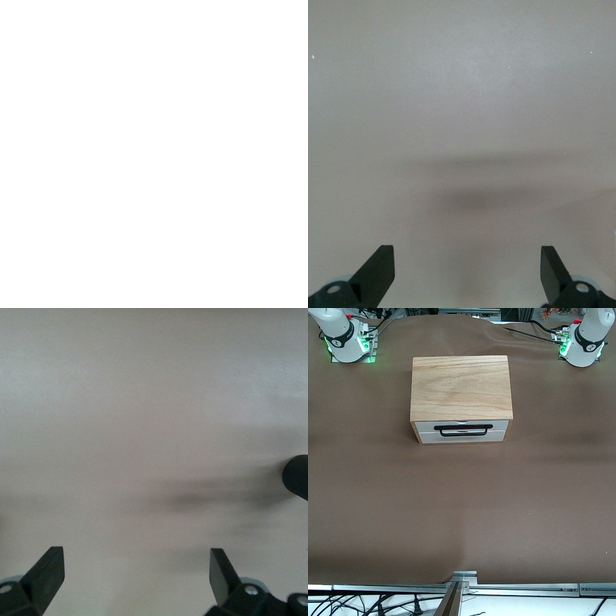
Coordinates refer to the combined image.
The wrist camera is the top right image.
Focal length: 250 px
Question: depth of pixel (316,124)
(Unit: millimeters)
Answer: 564 mm

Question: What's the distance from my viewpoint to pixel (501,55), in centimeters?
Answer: 49.2 cm

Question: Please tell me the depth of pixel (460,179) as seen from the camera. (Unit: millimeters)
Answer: 558 mm

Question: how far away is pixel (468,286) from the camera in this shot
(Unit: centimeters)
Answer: 61.4 cm

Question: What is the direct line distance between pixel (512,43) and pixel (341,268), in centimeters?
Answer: 66.2 cm

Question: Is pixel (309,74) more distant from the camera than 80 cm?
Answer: no

